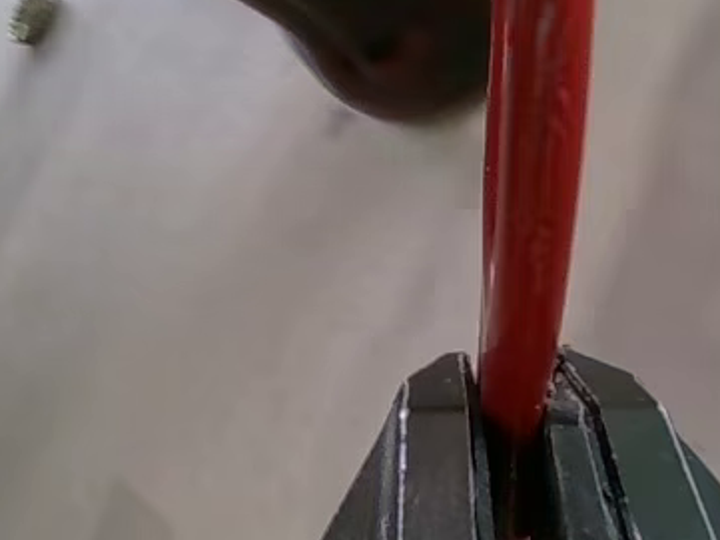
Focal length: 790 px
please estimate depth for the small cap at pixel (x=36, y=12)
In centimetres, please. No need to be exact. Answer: 35
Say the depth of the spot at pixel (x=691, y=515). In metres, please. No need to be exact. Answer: 0.06
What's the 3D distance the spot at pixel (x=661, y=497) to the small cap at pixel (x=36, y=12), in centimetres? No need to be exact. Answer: 36
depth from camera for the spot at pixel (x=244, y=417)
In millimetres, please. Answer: 185
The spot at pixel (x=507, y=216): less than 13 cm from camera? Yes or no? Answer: Yes.
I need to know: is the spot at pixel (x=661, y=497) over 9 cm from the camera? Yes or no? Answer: No.
